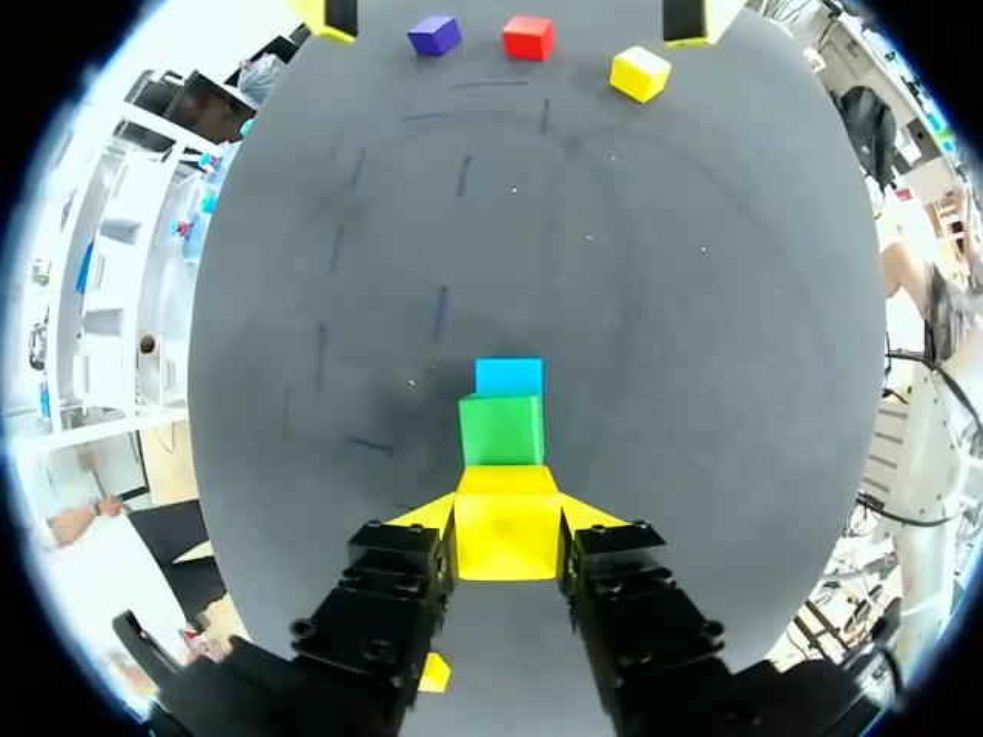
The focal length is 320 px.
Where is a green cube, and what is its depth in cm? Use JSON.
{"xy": [499, 426], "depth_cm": 12.0}
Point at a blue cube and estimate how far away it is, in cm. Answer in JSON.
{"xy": [513, 376], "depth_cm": 14.7}
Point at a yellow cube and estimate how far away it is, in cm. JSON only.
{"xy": [507, 505], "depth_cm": 8.8}
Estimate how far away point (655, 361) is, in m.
0.17
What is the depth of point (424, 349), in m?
0.18
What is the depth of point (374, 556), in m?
0.07
